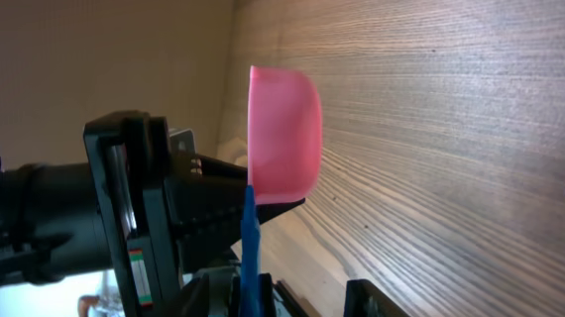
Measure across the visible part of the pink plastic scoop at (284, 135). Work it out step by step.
Physical size ≈ 6.2 cm
Edge pixels: (284, 69), (284, 202)
Size in pixels = 202 − 69 = 133 px
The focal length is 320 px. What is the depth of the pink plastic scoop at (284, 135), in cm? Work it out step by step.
Depth = focal length × physical size / size in pixels = 320 × 6.2 / 133 = 14.9 cm
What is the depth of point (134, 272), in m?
0.145
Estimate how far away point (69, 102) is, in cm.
63.9
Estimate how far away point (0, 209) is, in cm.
13.5
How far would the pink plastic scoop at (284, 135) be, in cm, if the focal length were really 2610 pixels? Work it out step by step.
Depth = focal length × physical size / size in pixels = 2610 × 6.2 / 133 = 121.7 cm
